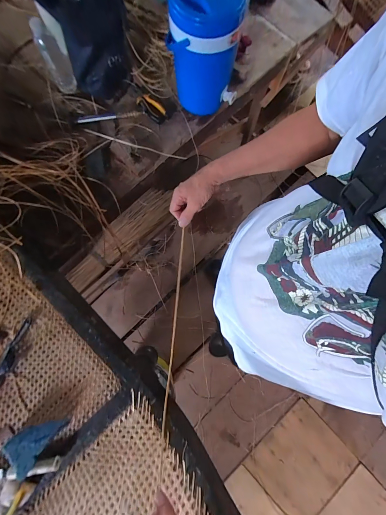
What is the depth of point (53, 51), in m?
0.659
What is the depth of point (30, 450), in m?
0.451
